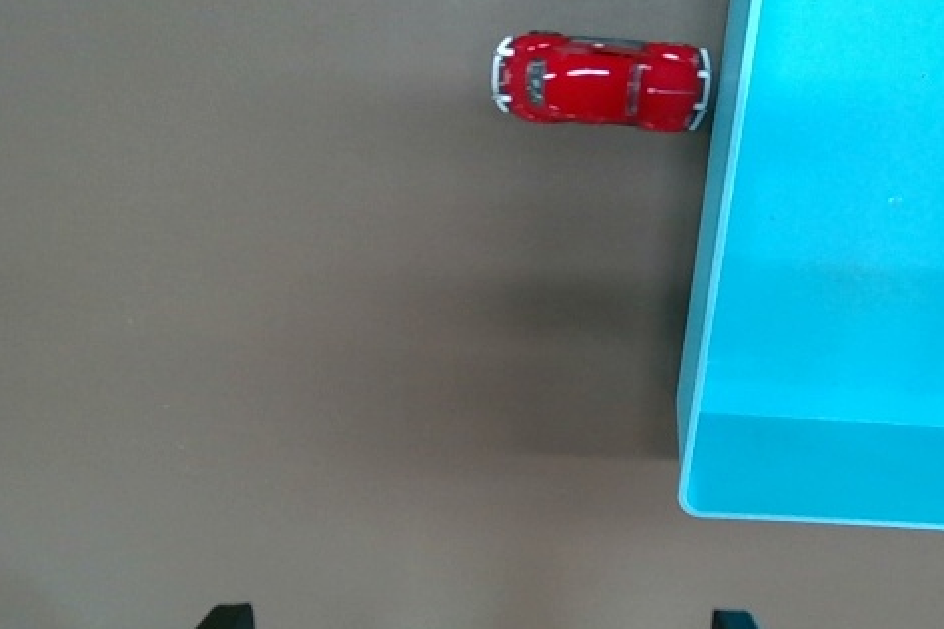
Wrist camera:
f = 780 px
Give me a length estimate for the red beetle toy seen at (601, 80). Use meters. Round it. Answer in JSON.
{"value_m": 0.12}
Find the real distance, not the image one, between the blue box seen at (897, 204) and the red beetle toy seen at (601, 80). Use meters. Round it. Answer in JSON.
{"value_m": 0.19}
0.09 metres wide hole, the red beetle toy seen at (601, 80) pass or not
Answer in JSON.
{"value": true}
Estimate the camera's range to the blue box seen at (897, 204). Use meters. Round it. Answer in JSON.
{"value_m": 0.45}
